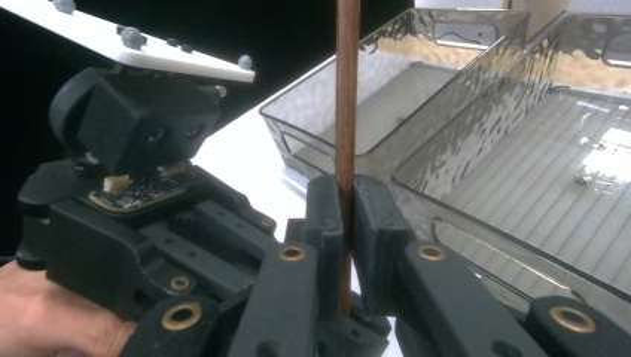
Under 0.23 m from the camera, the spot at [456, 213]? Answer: Yes
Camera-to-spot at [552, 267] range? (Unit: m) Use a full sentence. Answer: The distance from the camera to the spot at [552, 267] is 0.150 m.
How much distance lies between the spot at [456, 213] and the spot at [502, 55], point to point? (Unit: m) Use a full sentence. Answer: The segment joining the spot at [456, 213] and the spot at [502, 55] has a length of 0.221 m.
